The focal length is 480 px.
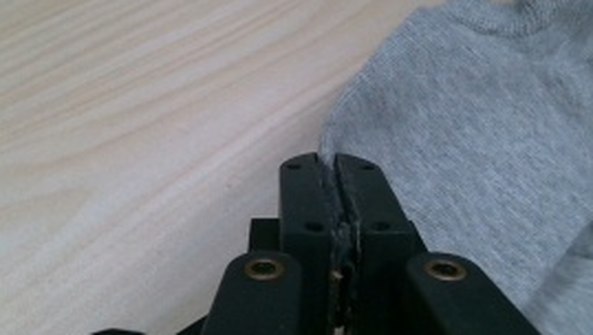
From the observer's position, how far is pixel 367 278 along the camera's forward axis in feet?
0.26

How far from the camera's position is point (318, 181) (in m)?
0.10

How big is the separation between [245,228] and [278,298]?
0.09 metres

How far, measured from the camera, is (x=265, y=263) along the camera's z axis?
0.07m

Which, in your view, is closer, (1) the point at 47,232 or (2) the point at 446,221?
(2) the point at 446,221

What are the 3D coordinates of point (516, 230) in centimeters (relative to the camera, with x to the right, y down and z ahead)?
(5.8, 1.6, 12.6)

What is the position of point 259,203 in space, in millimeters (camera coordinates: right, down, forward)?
(-13, 12, 163)

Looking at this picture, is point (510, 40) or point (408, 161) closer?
point (408, 161)

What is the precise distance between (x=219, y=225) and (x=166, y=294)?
0.089 feet

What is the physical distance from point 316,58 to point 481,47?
6.7 cm

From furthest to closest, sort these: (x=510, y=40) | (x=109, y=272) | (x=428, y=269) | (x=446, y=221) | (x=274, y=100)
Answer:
(x=274, y=100) > (x=510, y=40) > (x=109, y=272) > (x=446, y=221) > (x=428, y=269)

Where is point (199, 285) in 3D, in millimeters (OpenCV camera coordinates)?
(-30, 36, 146)

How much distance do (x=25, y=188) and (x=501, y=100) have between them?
0.16m

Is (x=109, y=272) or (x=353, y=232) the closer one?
(x=353, y=232)

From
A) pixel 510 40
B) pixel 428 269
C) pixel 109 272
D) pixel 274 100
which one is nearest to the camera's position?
pixel 428 269

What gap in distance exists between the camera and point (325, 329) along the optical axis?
0.08 m

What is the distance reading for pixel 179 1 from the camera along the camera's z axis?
208 millimetres

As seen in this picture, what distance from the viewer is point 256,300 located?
6.6 cm

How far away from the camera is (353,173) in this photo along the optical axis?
9.8 cm

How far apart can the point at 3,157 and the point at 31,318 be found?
58 millimetres

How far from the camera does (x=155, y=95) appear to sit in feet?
0.59

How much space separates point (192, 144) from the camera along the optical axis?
0.17 m

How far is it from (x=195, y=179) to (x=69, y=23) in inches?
3.61
